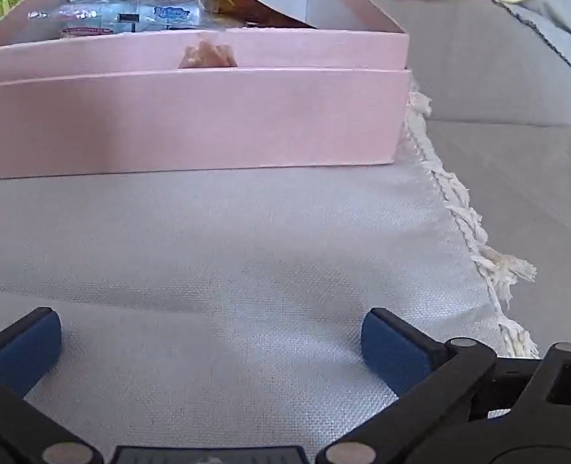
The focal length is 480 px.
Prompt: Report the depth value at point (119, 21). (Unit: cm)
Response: 19.9

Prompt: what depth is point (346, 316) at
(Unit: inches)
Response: 6.4

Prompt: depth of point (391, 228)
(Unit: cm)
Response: 19.7

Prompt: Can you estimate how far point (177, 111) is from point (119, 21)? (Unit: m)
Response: 0.057

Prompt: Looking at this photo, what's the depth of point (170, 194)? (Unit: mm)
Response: 202

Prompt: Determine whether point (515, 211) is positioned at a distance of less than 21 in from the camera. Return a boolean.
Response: true

